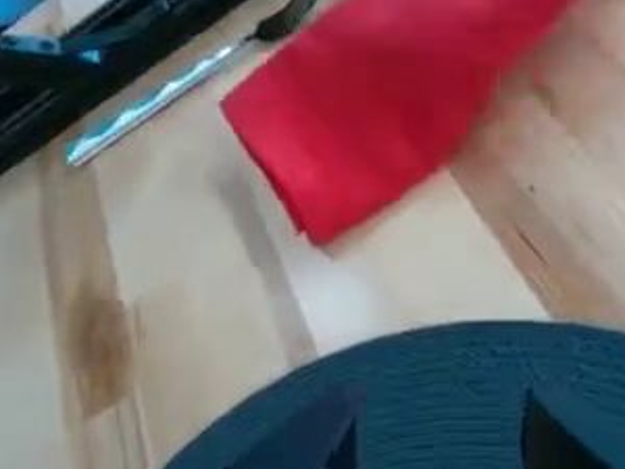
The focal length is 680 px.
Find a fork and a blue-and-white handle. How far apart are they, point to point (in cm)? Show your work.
Fork: pixel (271, 23), depth ≈ 42.6 cm
Blue-and-white handle: pixel (92, 142), depth ≈ 43.9 cm
Gap across the image ≈ 13.9 cm
Depth gap = 43.9 − 42.6 = 1.3 cm
Distance = √(gap across the image² + depth gap²) = √(13.9² + 1.3²) = 14.0 cm
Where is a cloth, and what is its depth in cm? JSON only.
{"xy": [351, 113], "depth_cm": 33.6}
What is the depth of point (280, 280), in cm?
33.1
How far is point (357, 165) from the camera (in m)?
0.333
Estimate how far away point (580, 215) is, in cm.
28.3
